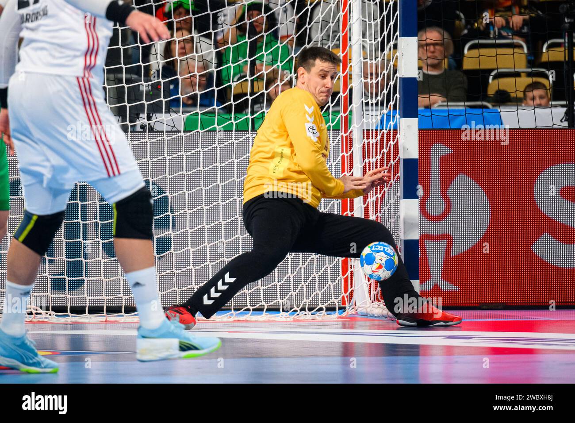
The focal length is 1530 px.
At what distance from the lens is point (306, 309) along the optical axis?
10953mm

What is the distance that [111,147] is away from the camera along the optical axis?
5090mm

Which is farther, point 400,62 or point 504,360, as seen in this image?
point 400,62

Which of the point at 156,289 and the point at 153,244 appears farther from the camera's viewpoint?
the point at 153,244

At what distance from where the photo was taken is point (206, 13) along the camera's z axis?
35.1 ft

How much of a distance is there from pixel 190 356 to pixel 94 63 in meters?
1.04

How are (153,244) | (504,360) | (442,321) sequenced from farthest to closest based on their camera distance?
(153,244)
(442,321)
(504,360)

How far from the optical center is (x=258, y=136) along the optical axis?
847 centimetres

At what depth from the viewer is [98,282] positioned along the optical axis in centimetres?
1133

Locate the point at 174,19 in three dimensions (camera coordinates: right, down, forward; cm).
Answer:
(-85, -145, 1154)

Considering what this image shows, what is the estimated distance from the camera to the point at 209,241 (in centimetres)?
1140

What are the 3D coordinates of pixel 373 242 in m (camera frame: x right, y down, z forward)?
(0.48, 0.17, 8.58)

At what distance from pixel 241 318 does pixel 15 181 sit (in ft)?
6.47

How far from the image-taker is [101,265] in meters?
11.2

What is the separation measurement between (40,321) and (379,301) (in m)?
2.44

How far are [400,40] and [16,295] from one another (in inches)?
184

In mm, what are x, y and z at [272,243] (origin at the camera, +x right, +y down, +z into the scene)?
(-78, 164, 7832)

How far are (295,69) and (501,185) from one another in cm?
218

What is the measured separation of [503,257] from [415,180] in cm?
217

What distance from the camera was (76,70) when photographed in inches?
202

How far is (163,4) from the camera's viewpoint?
1395cm
